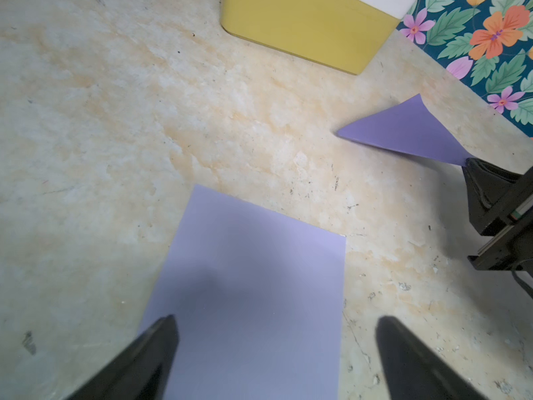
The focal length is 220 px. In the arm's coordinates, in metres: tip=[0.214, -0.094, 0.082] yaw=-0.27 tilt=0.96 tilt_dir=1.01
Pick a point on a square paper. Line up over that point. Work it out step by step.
Square paper: pixel (249, 294)
Spot straight below the gripper: (240, 321)
Offset right in the image ≈ 0.006 m
Offset up in the image ≈ 0.017 m
Image right, in the arm's axes = (cos(yaw), sin(yaw)) = (cos(-0.27), sin(-0.27)) = (0.964, -0.267)
Image up, in the arm's axes = (-sin(yaw), cos(yaw)) = (0.267, 0.964)
Move = offset right · image right + offset up · image up = 0.006 · (0.964, -0.267) + 0.017 · (0.267, 0.964) = (0.010, 0.015) m
Goal = tip + move = (0.214, -0.094) + (0.010, 0.015) = (0.224, -0.079) m
Length of the move = √(0.010² + 0.015²) = 0.018 m
Lined up before moving (within 0.02 m)? 0.018 < 0.02, so yes
